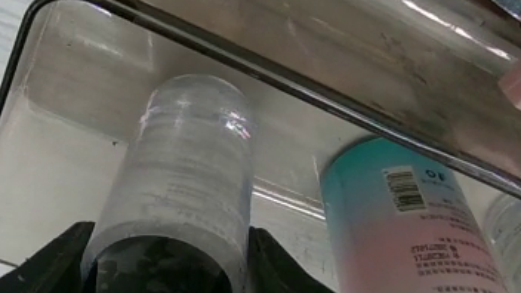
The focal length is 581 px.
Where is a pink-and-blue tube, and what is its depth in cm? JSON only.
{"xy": [418, 252], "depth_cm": 15.3}
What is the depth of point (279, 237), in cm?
22.5
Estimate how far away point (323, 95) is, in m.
0.111
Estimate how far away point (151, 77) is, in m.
0.178
